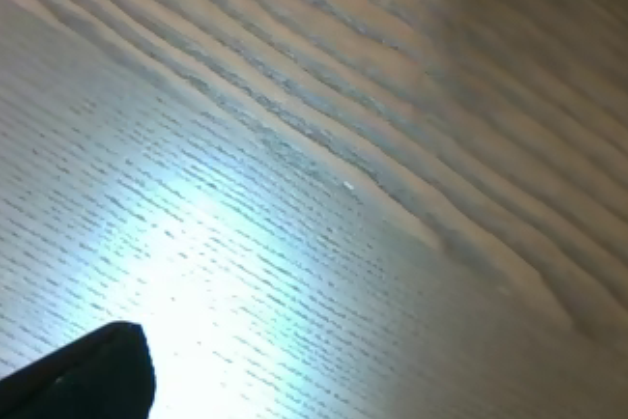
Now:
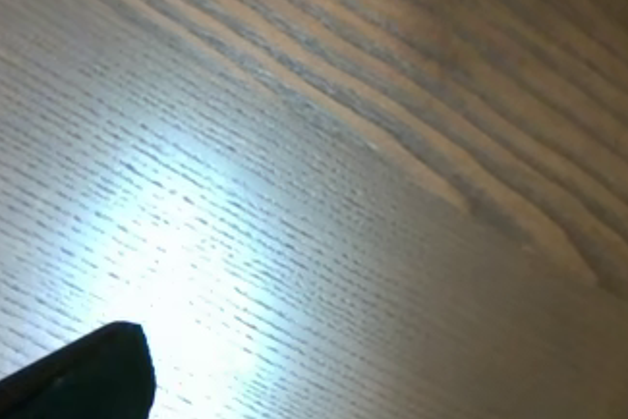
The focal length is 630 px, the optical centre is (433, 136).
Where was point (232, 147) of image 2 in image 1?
[213, 184]
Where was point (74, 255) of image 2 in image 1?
[58, 286]
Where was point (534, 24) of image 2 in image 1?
[507, 68]
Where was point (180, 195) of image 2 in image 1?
[162, 229]
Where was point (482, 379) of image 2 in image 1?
out of view
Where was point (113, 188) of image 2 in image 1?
[97, 221]
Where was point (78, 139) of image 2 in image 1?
[66, 174]
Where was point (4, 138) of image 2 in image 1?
out of view
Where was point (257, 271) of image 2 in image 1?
[235, 306]
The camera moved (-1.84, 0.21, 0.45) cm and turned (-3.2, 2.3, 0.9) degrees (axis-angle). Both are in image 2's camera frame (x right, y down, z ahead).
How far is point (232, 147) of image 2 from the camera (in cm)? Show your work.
Match in image 1: (213, 184)
Lens distortion: small
Corrected for the turn = (213, 184) rotated by (3.2, -2.3, -0.9) degrees = (185, 153)
Parallax in x = 185 - 232 = -47 px
Pixels from centre = 185 - 433 = -248 px
Depth = (focal length * move right - pixels from centre * move ahead) / parallax = (630 * (-1.84) - (-248) * 0.45) / (-47) = (-1159.2 - (-111.6)) / (-47) = -1047.6 / (-47) = 22.3 cm
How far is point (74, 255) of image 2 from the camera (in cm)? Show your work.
Match in image 1: (58, 286)
Lens distortion: small
Corrected for the turn = (58, 286) rotated by (3.2, -2.3, -0.9) degrees = (30, 259)
Parallax in x = 30 - 74 = -44 px
Pixels from centre = 30 - 433 = -403 px
Depth = (focal length * move right - pixels from centre * move ahead) / parallax = (630 * (-1.84) - (-403) * 0.45) / (-44) = (-1159.2 - (-181.35)) / (-44) = -977.85 / (-44) = 22.2 cm
